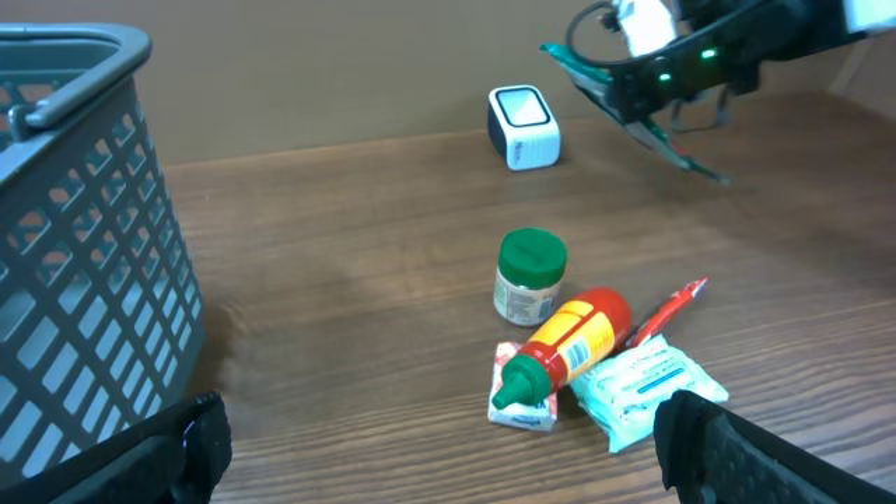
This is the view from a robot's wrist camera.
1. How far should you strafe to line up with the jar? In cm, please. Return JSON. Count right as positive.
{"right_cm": 8.3}
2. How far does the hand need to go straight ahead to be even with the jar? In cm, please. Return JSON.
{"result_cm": 33.3}
